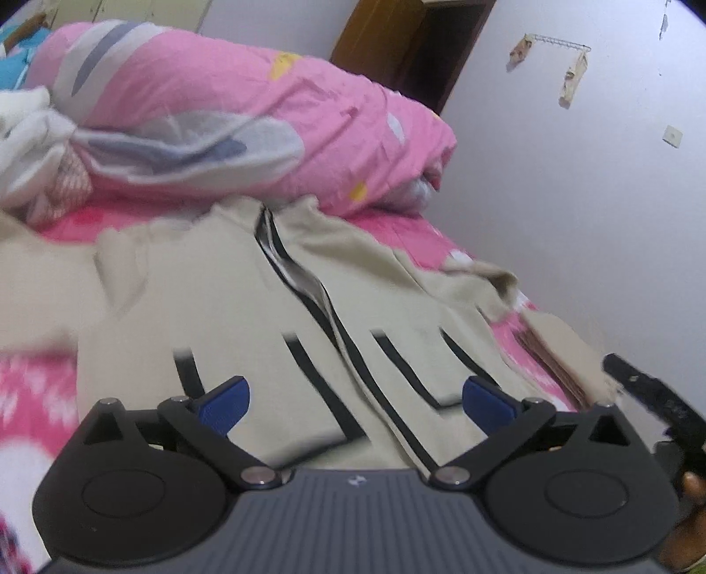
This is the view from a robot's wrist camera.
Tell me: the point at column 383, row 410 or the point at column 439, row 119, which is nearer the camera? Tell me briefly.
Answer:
The point at column 383, row 410 is closer.
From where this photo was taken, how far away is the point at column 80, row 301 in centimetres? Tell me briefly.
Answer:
23 cm or so.
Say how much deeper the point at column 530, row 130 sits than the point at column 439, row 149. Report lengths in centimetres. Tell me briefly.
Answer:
Just about 49 cm.
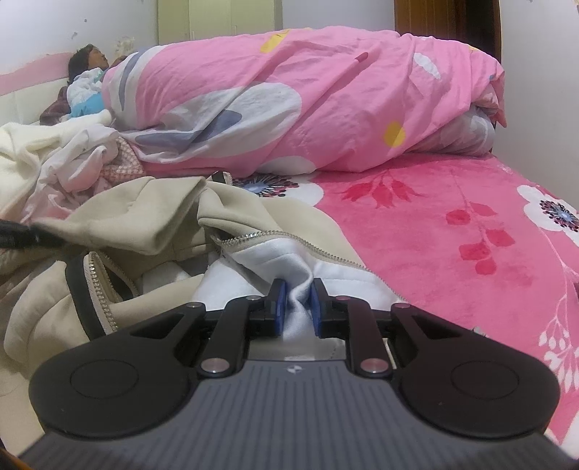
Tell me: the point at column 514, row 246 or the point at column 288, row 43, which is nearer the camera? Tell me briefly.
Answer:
The point at column 514, row 246 is closer.
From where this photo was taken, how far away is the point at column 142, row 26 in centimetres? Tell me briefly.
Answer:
151 cm or so.
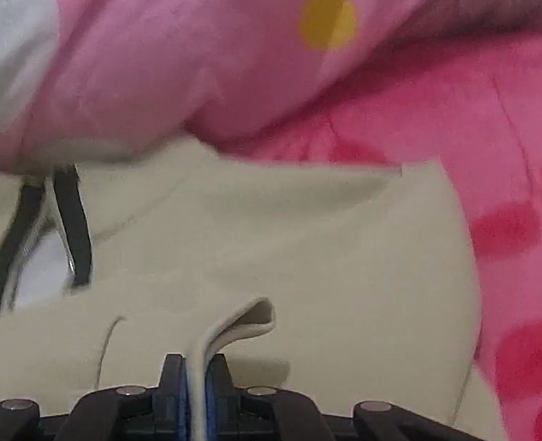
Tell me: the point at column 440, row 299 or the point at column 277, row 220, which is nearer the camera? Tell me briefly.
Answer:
The point at column 440, row 299 is closer.
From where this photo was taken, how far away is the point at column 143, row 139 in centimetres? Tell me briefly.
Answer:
34 cm or so.
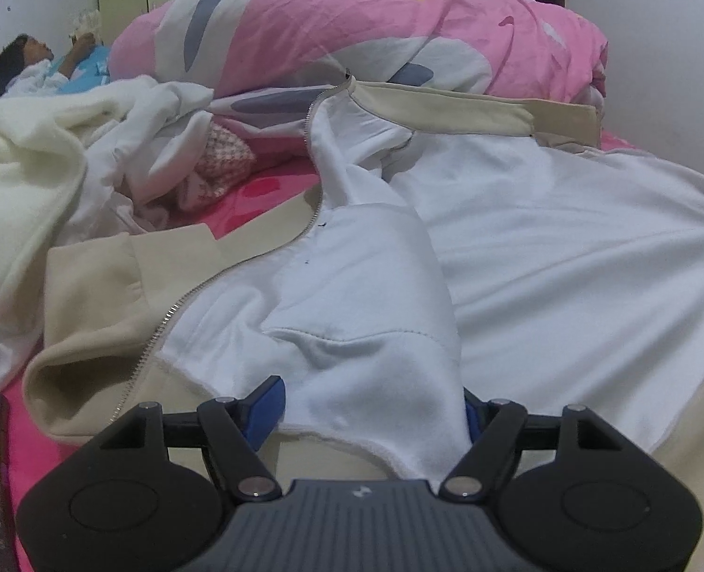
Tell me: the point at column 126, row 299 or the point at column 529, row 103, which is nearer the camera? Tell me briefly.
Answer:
The point at column 126, row 299 is closer.
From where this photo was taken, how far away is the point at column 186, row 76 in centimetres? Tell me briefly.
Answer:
38 cm or so.
